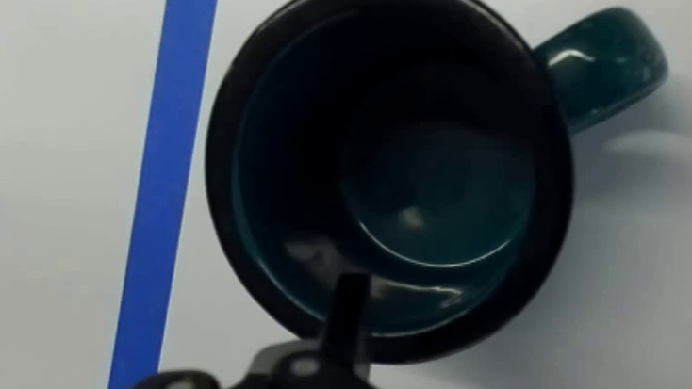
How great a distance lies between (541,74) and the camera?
16.7 centimetres

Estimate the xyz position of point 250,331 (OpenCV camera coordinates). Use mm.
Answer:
(-40, 59, 300)

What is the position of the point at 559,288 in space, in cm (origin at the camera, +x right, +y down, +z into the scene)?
(8.1, 3.6, 25.5)

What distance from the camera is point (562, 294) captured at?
0.835 ft

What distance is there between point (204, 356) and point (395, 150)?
0.13 metres

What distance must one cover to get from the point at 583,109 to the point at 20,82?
259mm

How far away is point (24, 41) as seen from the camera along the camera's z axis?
32.8 cm

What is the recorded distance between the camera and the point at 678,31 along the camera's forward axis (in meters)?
0.24

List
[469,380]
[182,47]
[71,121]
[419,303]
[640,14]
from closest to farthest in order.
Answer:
[419,303]
[640,14]
[469,380]
[182,47]
[71,121]

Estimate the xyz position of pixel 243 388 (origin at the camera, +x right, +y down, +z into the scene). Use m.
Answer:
(-0.017, 0.033, 0.119)

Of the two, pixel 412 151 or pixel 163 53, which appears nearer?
pixel 412 151

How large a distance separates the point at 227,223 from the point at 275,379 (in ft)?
0.30

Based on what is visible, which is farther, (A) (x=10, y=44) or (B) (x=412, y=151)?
(A) (x=10, y=44)

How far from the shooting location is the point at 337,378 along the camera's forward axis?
11.2cm

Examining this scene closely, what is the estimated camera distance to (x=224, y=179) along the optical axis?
0.20 meters

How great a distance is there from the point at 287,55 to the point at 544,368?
153mm

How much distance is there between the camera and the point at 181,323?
311 millimetres

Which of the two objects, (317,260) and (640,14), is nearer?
(317,260)

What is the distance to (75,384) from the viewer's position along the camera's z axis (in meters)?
0.33

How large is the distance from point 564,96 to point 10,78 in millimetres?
261

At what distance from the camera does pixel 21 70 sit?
330 millimetres

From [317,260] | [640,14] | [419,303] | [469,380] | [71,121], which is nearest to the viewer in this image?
[419,303]

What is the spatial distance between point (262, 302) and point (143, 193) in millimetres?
135
